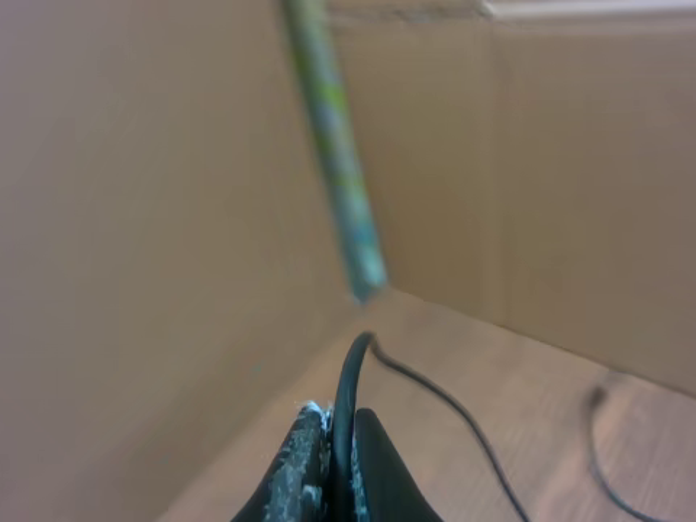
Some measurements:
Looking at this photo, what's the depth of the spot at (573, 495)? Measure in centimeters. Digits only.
49.4
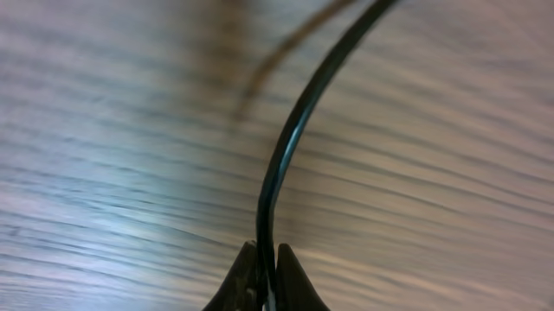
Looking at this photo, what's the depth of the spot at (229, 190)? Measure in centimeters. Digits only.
11.6
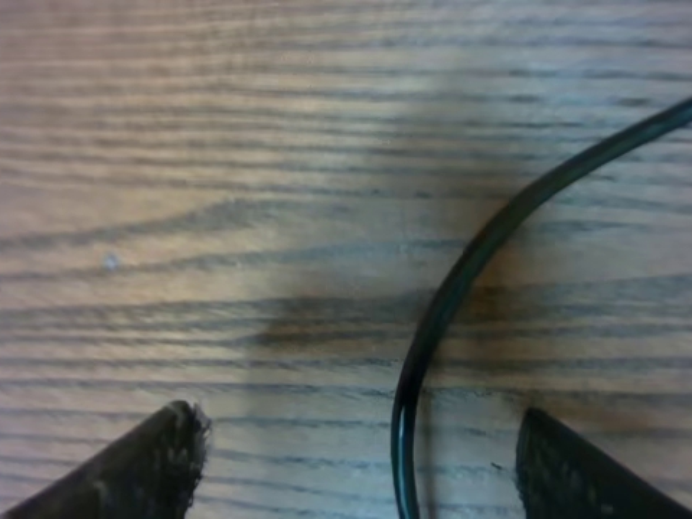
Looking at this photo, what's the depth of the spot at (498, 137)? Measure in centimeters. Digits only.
10.1
